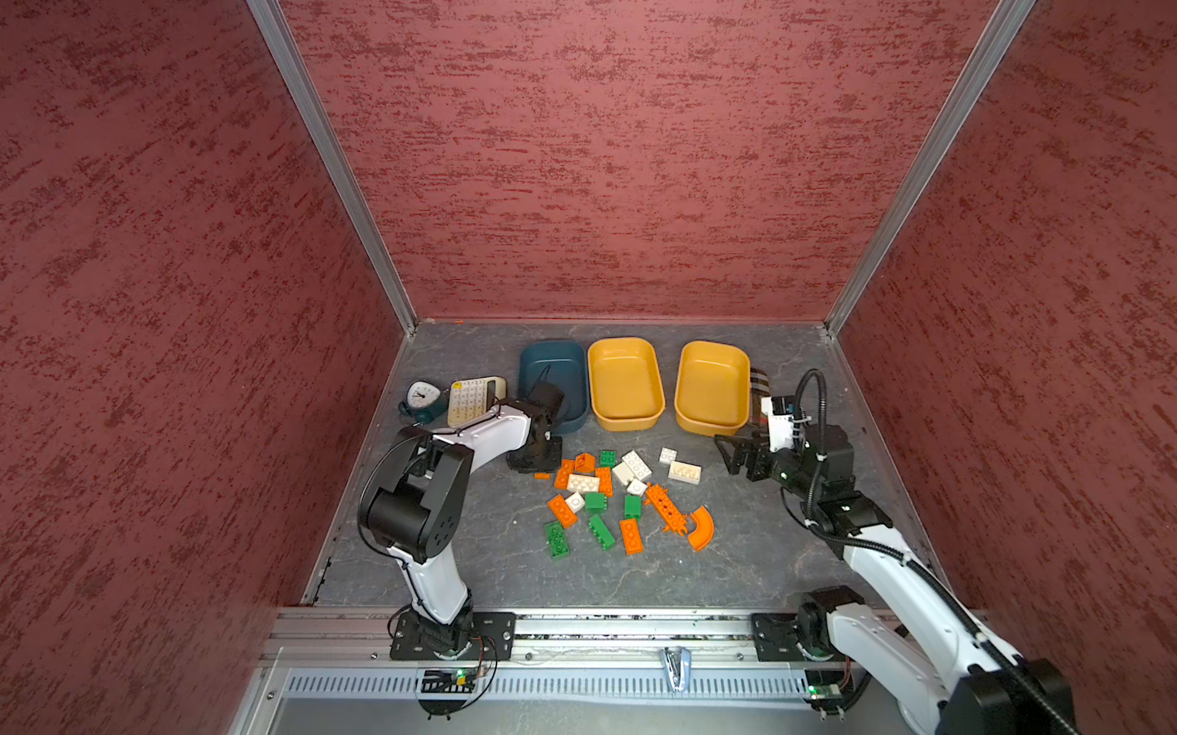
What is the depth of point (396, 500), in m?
0.491
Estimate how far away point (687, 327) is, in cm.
124.3
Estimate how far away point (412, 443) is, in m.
0.512
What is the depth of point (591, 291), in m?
1.204
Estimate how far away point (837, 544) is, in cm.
59.6
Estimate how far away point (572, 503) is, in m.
0.904
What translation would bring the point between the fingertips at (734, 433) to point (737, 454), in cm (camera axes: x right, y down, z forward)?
-2.4, 1.9, -9.9
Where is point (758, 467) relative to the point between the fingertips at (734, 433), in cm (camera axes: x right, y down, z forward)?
1.2, 4.1, -9.7
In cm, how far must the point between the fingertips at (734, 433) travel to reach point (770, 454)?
10.7
